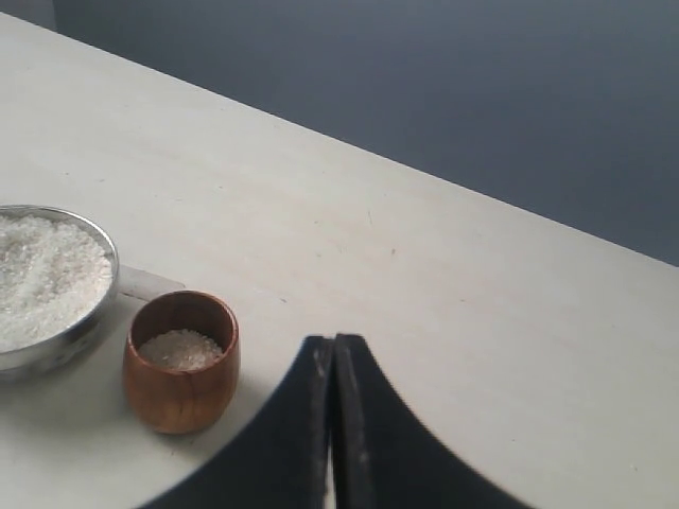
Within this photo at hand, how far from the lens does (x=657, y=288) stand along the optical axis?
602 millimetres

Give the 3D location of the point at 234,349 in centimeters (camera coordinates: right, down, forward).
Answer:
(-6.5, 7.4, 33.3)

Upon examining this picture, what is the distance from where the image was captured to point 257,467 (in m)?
0.067

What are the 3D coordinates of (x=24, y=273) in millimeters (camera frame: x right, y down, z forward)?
(-222, 28, 374)

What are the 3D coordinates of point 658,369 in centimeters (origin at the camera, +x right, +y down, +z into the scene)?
(30.4, 13.0, 50.2)

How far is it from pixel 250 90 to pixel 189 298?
793 mm

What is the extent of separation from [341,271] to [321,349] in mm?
406

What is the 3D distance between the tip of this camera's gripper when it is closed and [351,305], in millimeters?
362

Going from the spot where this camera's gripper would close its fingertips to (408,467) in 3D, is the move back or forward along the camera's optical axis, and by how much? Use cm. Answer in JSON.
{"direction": "back", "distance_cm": 5.2}

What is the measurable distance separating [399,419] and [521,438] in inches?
14.96

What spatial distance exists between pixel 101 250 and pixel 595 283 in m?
0.503

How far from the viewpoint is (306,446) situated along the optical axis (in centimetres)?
7.3

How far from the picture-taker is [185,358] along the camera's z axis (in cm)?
35.2

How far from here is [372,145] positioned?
103.0cm

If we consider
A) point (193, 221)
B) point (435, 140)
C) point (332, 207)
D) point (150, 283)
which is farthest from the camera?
point (435, 140)

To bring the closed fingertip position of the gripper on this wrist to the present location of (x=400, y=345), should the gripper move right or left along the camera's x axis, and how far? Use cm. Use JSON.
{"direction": "right", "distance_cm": 5.5}

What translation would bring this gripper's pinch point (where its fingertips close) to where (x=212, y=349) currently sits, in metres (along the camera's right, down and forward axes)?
(-0.087, 0.049, 0.245)

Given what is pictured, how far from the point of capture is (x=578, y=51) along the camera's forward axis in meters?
0.803

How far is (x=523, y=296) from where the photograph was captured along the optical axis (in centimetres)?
54.2

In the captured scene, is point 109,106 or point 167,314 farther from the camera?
point 109,106

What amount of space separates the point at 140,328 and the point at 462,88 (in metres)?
0.725

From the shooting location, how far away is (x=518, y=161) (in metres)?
0.936

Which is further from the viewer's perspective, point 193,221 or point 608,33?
point 608,33

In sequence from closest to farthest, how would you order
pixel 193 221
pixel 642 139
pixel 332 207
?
pixel 193 221, pixel 332 207, pixel 642 139

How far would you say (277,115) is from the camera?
42.12 inches

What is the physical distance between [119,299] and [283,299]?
5.34 inches

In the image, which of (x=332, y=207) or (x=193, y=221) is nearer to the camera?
(x=193, y=221)
